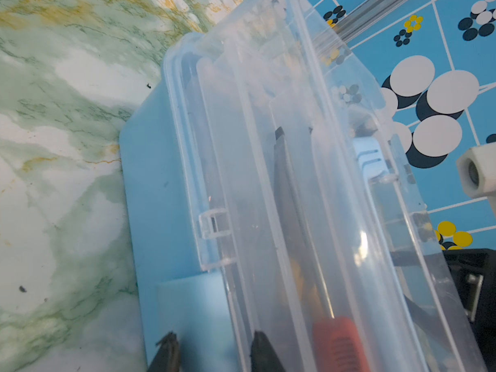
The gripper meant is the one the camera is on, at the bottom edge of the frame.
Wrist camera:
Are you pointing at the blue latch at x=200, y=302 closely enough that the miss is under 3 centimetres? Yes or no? yes
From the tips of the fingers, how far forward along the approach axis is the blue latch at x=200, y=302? 0.3 inches
